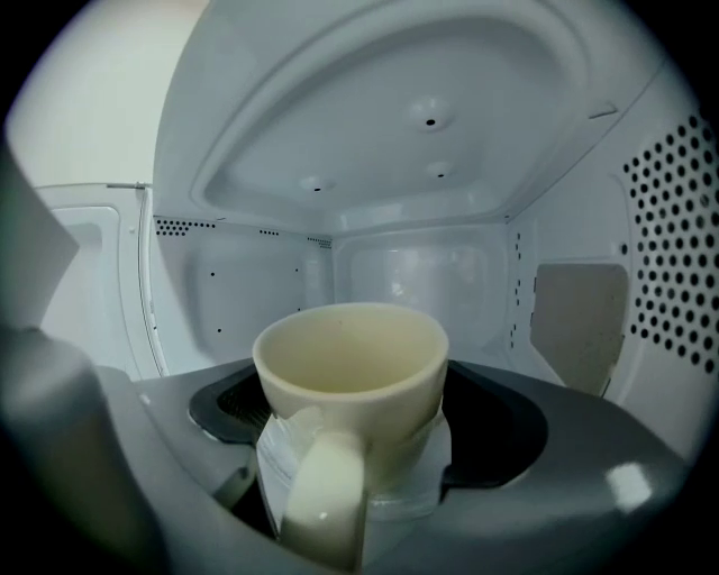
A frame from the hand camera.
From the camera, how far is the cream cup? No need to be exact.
Depth: 107 mm.

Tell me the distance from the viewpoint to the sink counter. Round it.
I can't answer that: there isn't a sink counter in the photo.

